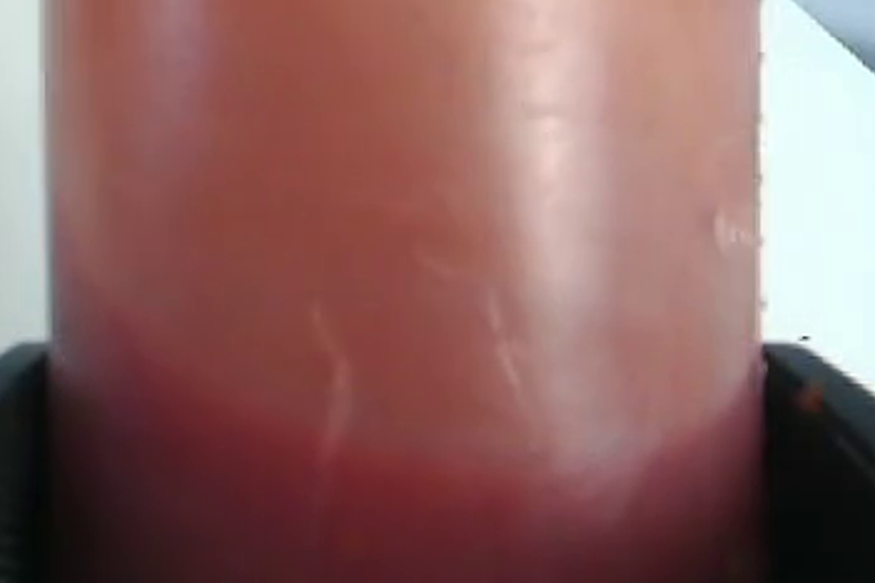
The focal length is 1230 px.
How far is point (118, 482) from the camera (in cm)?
9.4
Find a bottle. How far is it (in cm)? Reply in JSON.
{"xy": [397, 218], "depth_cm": 8.7}
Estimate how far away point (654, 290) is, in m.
0.09
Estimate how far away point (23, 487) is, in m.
0.10
